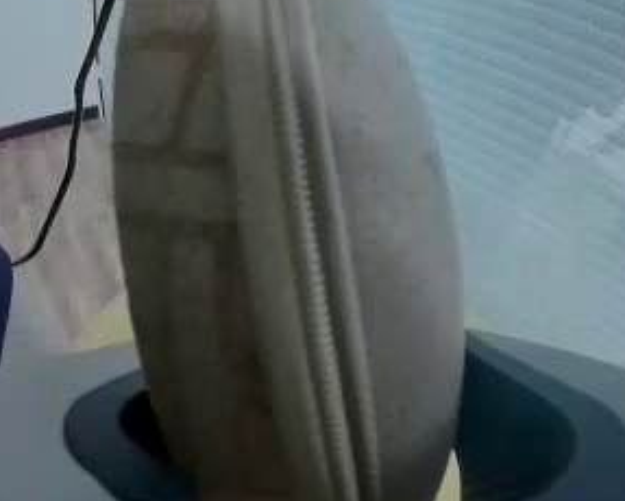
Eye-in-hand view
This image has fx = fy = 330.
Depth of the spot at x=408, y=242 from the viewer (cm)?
6.7 centimetres.
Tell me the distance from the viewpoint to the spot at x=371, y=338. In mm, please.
70 millimetres.
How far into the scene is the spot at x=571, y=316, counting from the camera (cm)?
40.3 centimetres.
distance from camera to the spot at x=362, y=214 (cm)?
6.5 centimetres.
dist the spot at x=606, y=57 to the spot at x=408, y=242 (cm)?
39.1 centimetres.
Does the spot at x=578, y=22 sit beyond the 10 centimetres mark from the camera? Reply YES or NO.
YES.
